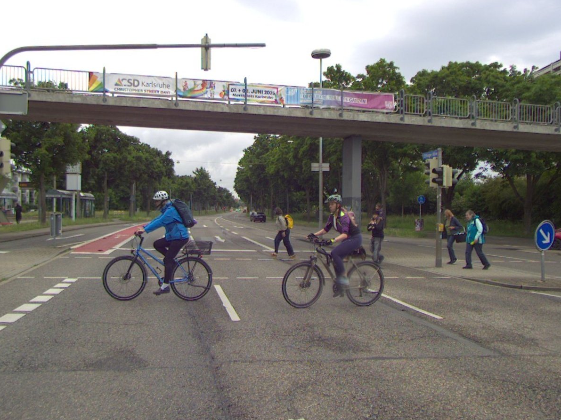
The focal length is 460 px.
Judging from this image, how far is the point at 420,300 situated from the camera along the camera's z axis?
819cm

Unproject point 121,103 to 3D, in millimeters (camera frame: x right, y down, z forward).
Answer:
(-6323, -4089, 17826)

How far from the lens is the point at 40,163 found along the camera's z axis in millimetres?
30422

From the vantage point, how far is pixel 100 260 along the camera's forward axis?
12.0 metres

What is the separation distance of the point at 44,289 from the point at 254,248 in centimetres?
1004

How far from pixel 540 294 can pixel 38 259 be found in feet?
37.5

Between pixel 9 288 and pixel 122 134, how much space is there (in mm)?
40892

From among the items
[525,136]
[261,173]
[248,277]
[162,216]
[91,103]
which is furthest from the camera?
[261,173]

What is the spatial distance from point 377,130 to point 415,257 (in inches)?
329

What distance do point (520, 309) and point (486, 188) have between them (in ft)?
145

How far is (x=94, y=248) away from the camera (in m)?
14.9

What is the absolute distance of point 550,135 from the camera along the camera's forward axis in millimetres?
24249

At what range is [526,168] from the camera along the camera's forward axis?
30589 millimetres

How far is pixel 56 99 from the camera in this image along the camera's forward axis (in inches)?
681

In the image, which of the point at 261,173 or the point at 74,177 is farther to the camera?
the point at 261,173

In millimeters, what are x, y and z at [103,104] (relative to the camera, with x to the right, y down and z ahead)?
(-7155, -4093, 18031)

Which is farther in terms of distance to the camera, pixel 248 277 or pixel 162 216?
pixel 248 277

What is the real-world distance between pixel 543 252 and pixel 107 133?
38905mm

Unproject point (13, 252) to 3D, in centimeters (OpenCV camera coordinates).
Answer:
(-781, 120, 1277)

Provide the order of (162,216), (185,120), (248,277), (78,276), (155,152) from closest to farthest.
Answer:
(162,216), (78,276), (248,277), (185,120), (155,152)

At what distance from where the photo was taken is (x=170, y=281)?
7.36 meters

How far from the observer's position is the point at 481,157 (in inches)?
1245

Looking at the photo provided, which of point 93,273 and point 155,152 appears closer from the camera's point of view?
point 93,273
